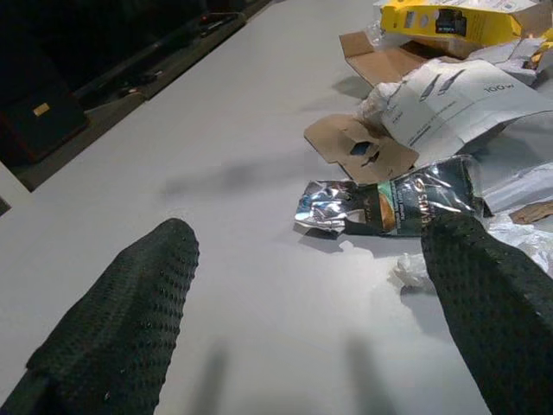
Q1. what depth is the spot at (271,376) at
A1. 19.5 cm

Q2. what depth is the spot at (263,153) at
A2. 39.6 cm

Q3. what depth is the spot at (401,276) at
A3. 21.5 cm

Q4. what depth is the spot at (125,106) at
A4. 112.6 cm

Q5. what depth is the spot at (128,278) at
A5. 6.7 cm

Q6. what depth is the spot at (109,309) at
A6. 6.1 cm

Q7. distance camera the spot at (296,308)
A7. 22.4 cm

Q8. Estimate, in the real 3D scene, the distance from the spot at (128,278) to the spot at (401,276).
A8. 18.2 cm

